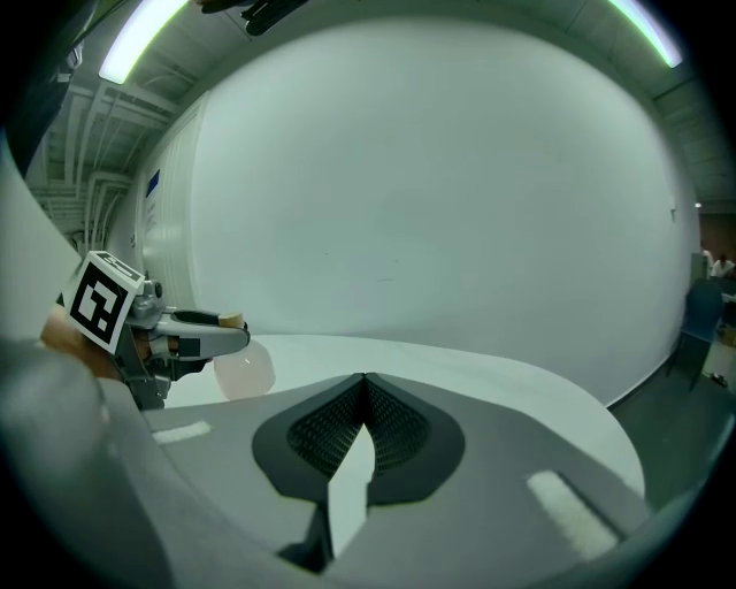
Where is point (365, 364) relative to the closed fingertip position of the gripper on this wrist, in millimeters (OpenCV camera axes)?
(-1, 105, 263)

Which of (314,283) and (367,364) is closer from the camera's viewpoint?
(367,364)

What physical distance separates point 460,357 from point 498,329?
19.1 cm

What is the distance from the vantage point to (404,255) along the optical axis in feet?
1.43

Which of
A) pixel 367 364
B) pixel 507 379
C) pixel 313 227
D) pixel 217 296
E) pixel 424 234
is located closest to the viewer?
pixel 507 379

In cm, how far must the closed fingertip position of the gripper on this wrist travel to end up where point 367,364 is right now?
28.3

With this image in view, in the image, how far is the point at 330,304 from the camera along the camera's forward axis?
498 millimetres

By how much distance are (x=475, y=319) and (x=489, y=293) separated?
0.08 metres

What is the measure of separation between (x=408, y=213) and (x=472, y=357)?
37.3cm

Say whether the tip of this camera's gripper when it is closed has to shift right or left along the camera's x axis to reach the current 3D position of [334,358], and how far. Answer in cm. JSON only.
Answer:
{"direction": "left", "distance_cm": 7.7}

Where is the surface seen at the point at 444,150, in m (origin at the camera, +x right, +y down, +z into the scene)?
(0.201, -0.378, 0.361)

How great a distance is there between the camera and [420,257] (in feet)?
1.41

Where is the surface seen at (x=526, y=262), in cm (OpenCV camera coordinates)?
(43.0, -8.2, 37.5)

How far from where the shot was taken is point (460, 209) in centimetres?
38.8

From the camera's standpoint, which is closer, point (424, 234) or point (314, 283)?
point (424, 234)

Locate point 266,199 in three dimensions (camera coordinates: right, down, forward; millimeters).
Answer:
(-330, -301, 473)

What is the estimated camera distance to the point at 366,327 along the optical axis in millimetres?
490

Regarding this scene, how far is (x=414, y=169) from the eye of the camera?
38.8 centimetres

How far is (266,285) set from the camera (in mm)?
528

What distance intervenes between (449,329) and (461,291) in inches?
4.32

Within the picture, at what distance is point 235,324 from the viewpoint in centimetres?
16.6

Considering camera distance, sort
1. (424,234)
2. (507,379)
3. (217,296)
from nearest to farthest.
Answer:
(507,379)
(424,234)
(217,296)

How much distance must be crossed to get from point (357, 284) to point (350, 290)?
0.085 ft

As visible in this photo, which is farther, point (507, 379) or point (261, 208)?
point (261, 208)

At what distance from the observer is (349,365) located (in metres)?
0.37

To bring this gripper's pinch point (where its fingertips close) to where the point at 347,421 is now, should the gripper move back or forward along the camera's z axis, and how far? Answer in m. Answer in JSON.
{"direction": "back", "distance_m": 0.019}

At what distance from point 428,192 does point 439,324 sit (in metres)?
0.35
